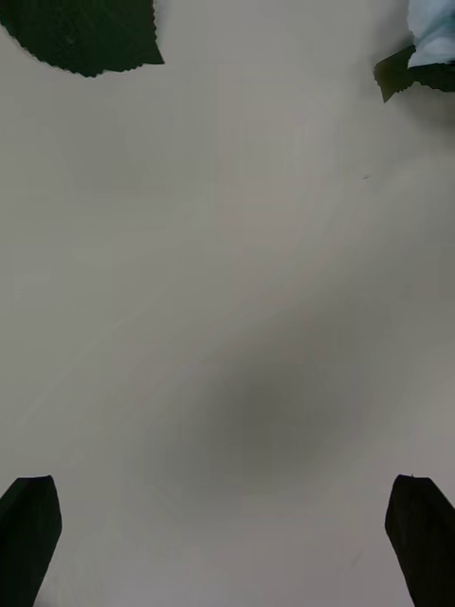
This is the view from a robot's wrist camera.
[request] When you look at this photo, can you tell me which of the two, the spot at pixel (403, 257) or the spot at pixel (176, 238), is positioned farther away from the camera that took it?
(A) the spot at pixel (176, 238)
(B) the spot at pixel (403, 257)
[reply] B
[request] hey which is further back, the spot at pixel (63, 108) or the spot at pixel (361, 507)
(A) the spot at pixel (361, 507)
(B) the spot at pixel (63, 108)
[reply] A
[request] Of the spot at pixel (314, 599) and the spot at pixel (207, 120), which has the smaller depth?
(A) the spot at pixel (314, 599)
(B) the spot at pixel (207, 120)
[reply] B
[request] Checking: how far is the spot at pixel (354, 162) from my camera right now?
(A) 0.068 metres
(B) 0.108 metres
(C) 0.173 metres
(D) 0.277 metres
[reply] D
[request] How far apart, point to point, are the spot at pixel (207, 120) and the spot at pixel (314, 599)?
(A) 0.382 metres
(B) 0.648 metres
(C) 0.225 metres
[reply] A
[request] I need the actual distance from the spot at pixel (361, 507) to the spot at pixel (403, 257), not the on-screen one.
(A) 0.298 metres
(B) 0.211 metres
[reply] B
